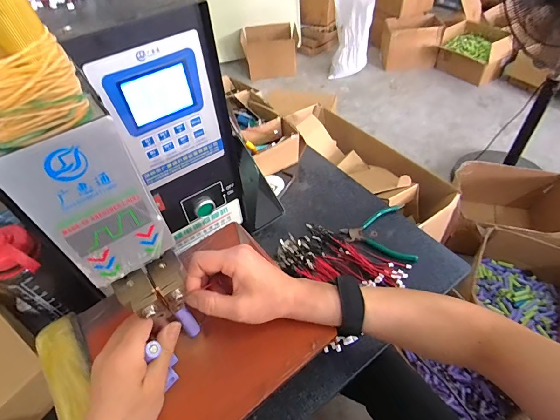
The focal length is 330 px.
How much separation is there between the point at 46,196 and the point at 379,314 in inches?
11.80

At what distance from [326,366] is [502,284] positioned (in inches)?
44.87

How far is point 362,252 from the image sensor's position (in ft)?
1.830

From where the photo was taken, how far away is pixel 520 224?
5.041ft

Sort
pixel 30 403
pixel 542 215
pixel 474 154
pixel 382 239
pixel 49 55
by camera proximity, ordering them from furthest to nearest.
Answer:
1. pixel 474 154
2. pixel 542 215
3. pixel 382 239
4. pixel 30 403
5. pixel 49 55

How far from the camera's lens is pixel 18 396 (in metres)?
0.403

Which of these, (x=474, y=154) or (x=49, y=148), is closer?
(x=49, y=148)

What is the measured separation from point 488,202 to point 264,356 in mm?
1612

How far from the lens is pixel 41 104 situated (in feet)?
0.566

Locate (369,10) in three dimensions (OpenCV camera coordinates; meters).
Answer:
(0.661, -1.471, 2.467)

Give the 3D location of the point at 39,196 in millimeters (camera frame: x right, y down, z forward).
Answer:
(-140, -8, 195)

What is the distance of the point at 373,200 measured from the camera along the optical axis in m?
0.642

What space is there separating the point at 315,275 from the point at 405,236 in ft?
0.591

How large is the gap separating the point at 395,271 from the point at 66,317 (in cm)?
44.8

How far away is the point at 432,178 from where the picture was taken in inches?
43.26

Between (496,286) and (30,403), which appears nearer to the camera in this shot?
(30,403)

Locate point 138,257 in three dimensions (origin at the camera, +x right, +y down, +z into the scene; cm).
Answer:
(-11.4, 3.8, 26.9)

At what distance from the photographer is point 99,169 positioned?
207 millimetres

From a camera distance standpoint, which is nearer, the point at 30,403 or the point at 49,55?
the point at 49,55

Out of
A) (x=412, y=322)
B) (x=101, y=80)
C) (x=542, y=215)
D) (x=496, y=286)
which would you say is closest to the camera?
(x=101, y=80)

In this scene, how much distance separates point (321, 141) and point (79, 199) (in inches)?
47.72

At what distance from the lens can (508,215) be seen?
1.548m

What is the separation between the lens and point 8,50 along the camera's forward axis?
0.520ft
